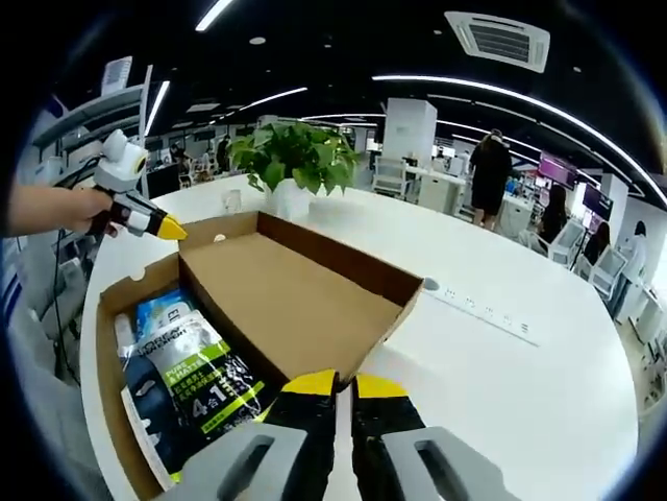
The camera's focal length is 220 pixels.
Estimate depth: point (514, 361).
Looks like 235 mm.
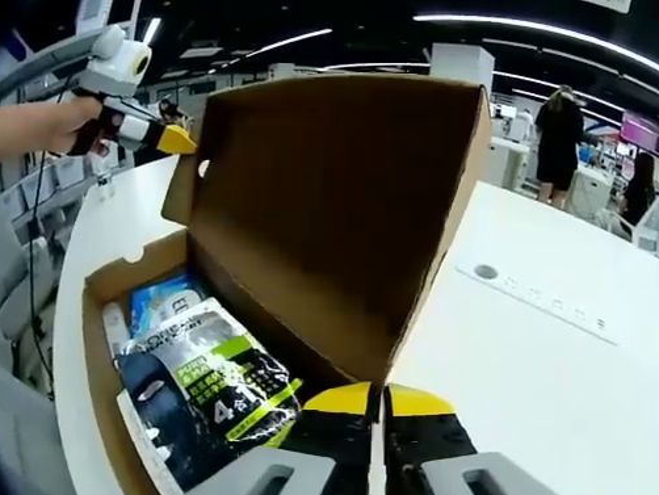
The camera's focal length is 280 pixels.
Estimate depth: point (205, 263).
Looks like 277 mm.
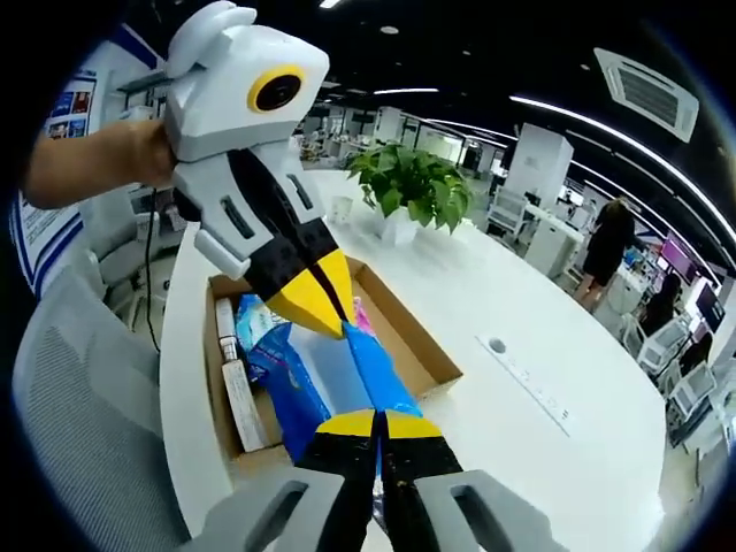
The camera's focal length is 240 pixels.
Estimate depth: point (435, 123).
Looks like 5239 mm.
